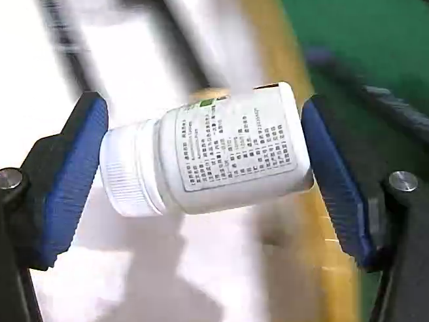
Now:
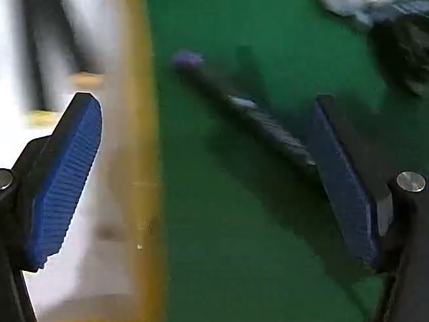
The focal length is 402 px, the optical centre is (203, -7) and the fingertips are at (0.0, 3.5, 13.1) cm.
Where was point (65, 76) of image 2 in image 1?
[194, 90]
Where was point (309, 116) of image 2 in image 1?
out of view
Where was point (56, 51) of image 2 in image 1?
[186, 65]
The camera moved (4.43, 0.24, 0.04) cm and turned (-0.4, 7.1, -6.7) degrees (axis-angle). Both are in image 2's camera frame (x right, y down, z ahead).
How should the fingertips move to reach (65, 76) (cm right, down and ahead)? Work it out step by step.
In image 1: (194, 90)
Lens distortion: too large to triangulate
Estimated depth ≈ 21.1 cm
Right of the camera ≈ -7.7 cm
Down from the camera ≈ 4.6 cm
Offset = (right, down, depth) - fingertips = (-7.7, 4.6, 21.1) - (0.0, 3.5, 13.1) = (-7.7, 1.1, 8.0) cm
If I closed now, would that point be between the fingertips? no
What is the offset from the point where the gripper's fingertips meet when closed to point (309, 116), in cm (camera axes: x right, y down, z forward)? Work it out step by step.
In image 1: out of view, so can't triangulate
Estimated depth ≈ 24.3 cm
Right of the camera ≈ 6.8 cm
Down from the camera ≈ 7.8 cm
Offset = (right, down, depth) - fingertips = (6.8, 7.8, 24.3) - (0.0, 3.5, 13.1) = (6.8, 4.3, 11.2) cm
If I closed now, would that point be between the fingertips? no
